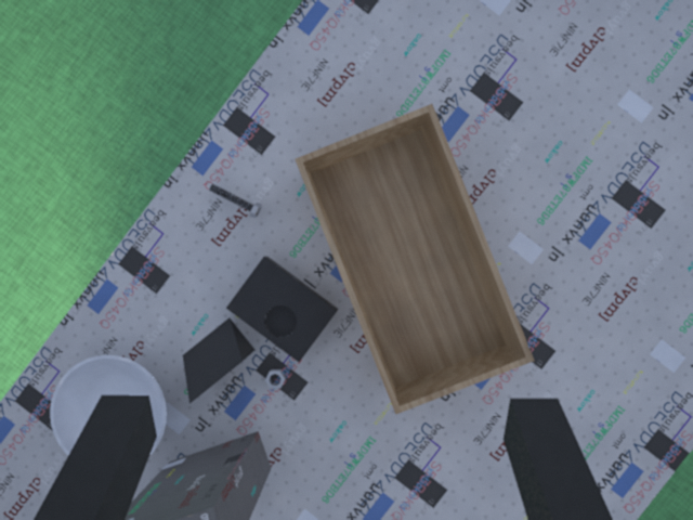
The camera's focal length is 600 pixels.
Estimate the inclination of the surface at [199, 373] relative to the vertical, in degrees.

33

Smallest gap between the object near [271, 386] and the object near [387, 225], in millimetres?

87

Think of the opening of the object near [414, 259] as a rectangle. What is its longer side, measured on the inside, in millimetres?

213

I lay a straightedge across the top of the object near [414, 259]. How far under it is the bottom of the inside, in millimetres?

69

